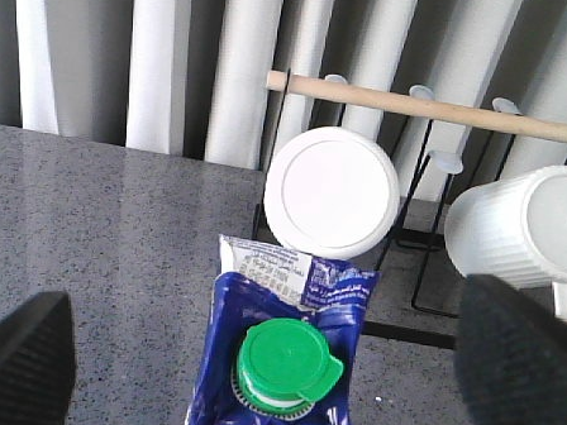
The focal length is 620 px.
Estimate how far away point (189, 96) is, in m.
0.619
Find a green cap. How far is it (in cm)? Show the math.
Location: (287, 369)
Edges: (243, 392), (323, 336)
Size in the image = sqrt((323 - 243)**2 + (392 - 336)**2) = 98 px
Real size ~ 3.3 cm
Depth = focal length * real size / size in the image = 620 * 3.3 / 98 = 20.9 cm
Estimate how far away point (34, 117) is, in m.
0.635
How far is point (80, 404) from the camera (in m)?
0.401
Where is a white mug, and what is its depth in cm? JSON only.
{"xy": [541, 228], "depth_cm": 39.7}
